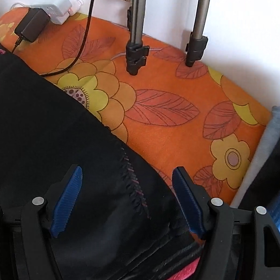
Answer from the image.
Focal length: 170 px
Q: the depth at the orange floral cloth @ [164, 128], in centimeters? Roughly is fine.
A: 18
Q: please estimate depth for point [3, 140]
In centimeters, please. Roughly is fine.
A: 14
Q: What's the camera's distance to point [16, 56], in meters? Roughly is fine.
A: 0.19
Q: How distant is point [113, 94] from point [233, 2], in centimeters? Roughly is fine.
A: 19
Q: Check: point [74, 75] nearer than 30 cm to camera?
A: Yes.
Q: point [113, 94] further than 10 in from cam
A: No.
